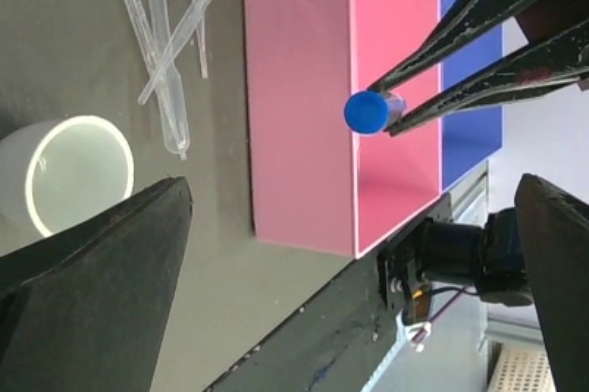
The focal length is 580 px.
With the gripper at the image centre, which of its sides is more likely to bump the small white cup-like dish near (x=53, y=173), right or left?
Left.
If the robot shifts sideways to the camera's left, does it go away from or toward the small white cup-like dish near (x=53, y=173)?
Toward.
